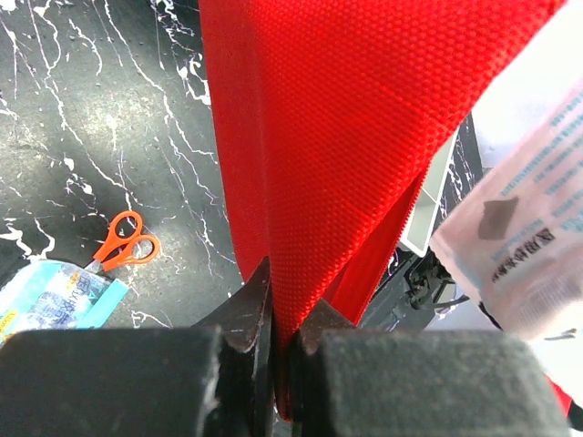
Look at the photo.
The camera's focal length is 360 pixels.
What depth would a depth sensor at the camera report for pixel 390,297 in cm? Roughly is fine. 52
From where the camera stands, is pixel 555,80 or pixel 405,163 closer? pixel 405,163
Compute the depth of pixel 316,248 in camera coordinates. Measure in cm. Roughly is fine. 7
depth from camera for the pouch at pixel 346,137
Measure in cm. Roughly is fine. 7
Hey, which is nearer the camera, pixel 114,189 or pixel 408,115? pixel 408,115
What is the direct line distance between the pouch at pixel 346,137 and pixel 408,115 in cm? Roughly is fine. 1
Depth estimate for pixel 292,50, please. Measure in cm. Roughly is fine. 7
